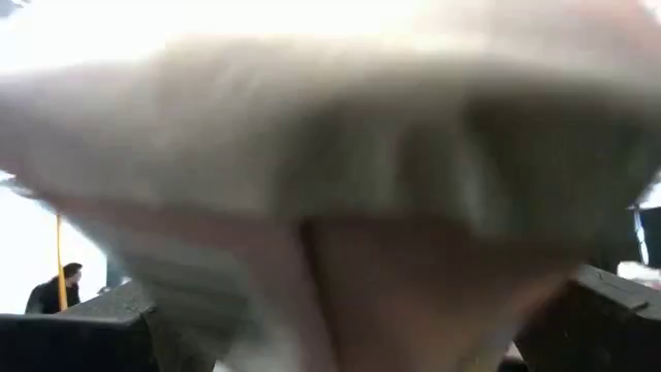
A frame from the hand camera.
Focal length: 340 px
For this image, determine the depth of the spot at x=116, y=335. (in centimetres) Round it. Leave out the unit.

5

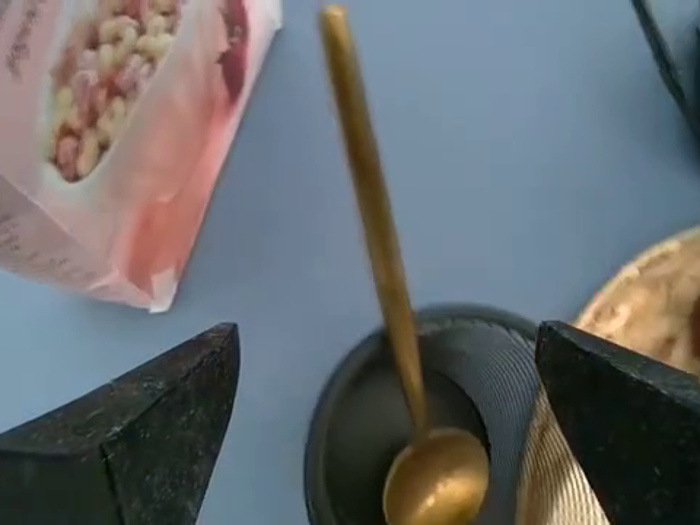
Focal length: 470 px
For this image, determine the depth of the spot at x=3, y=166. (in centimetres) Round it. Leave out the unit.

11

